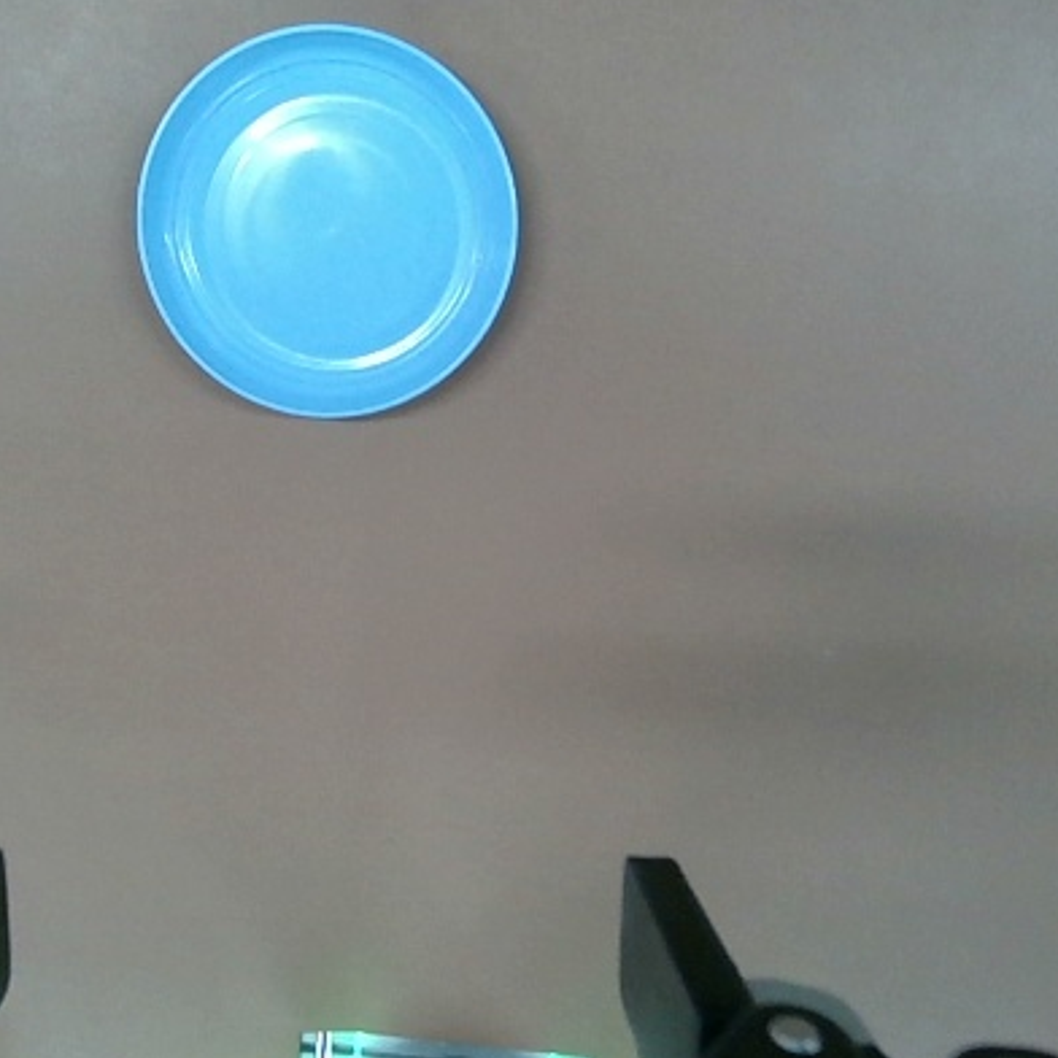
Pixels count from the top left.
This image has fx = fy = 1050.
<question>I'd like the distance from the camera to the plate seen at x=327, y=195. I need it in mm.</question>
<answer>The plate seen at x=327, y=195 is at a depth of 547 mm.</answer>
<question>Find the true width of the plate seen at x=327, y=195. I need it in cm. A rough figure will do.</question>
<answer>The plate seen at x=327, y=195 measures 20 cm across.</answer>
